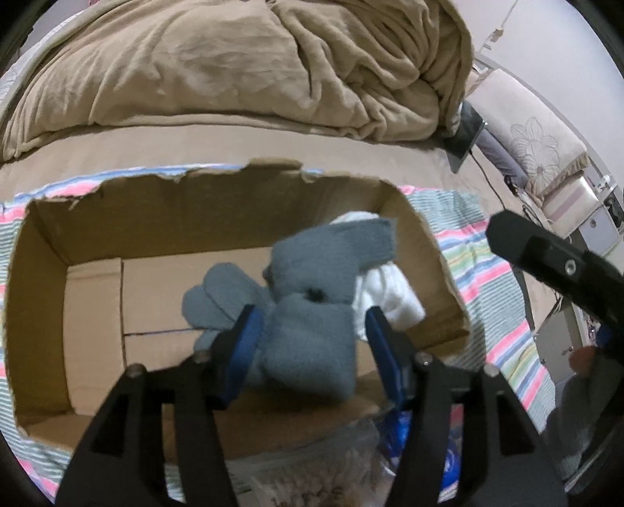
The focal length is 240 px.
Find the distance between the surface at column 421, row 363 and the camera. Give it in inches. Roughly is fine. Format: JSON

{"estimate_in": 3}

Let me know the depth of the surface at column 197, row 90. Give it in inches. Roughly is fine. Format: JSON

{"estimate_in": 9}

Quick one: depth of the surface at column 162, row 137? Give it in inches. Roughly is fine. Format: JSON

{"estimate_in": 10}

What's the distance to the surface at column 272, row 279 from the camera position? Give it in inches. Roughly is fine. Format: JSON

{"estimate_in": 5}

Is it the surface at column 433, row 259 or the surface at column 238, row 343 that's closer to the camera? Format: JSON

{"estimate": "surface at column 238, row 343"}

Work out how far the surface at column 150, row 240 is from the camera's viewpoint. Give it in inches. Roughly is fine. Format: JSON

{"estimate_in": 5}

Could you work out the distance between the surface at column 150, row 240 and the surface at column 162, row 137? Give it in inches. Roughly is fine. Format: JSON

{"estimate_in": 8}

